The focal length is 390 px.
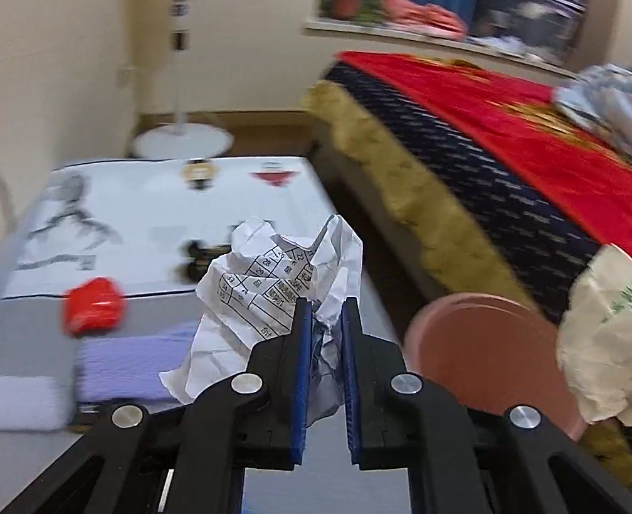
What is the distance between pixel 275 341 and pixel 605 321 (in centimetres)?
22.7

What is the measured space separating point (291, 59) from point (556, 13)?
1.76 m

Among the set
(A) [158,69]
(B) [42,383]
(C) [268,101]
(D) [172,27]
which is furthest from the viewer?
(C) [268,101]

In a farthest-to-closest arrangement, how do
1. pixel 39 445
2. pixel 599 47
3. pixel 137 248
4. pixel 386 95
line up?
pixel 599 47 > pixel 386 95 > pixel 137 248 > pixel 39 445

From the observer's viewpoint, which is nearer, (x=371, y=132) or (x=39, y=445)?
(x=39, y=445)

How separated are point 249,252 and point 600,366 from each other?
0.759ft

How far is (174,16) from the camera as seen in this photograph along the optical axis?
3.656 feet

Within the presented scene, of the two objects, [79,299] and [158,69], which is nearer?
[79,299]

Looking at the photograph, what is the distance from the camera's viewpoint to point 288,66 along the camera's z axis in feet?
5.18

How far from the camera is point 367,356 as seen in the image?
9.4 cm

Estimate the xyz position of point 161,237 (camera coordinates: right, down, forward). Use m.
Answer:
(-0.218, -0.024, 0.514)

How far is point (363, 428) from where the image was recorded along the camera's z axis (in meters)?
0.07

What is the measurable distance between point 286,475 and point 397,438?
0.893 ft

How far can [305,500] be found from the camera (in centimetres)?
27.6

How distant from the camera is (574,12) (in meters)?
1.73

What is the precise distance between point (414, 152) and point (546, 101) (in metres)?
0.67

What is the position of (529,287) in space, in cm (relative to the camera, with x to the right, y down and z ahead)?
(30.7, 5.2, 49.9)

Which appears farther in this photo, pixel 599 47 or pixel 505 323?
pixel 599 47

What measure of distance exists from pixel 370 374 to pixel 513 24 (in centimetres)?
264.7

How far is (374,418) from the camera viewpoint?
75mm

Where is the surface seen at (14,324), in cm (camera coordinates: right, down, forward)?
(-35.1, 9.0, 34.6)

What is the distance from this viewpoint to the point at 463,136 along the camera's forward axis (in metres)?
0.64

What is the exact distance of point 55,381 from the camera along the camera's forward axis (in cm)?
31.3
